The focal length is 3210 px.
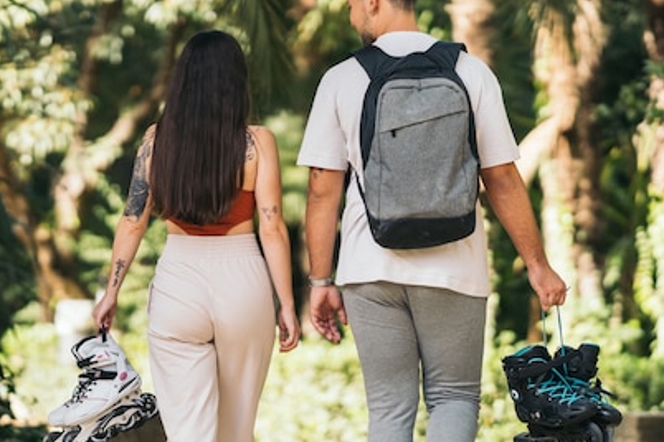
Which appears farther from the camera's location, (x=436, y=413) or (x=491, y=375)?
(x=491, y=375)

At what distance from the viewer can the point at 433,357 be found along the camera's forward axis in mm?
9614

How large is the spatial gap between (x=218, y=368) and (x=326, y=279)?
0.43 m

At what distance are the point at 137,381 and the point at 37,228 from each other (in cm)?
3242

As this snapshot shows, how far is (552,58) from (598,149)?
1.29 metres

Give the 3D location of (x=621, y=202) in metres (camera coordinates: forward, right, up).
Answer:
(38.36, 3.45, 0.23)

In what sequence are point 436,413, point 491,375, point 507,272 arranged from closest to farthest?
point 436,413
point 491,375
point 507,272

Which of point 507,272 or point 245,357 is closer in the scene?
point 245,357

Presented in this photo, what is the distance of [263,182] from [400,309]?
56 cm

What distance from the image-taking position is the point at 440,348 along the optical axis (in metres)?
9.59

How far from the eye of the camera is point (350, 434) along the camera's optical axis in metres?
27.5

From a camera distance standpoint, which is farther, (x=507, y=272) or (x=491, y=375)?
(x=507, y=272)

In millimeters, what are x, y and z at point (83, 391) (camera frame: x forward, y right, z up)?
(9812, -760, -523)

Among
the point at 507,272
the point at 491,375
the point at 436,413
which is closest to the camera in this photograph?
the point at 436,413

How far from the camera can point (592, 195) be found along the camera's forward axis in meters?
29.1

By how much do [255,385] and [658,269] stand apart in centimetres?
1706

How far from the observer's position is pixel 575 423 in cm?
930

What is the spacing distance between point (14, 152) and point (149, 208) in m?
29.0

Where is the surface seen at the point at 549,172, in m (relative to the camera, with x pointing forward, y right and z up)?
(29.85, 2.01, 0.45)

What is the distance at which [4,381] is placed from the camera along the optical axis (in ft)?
55.5

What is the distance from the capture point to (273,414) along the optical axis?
2917cm

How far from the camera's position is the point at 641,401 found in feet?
74.5

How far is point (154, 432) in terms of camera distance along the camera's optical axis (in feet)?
68.9
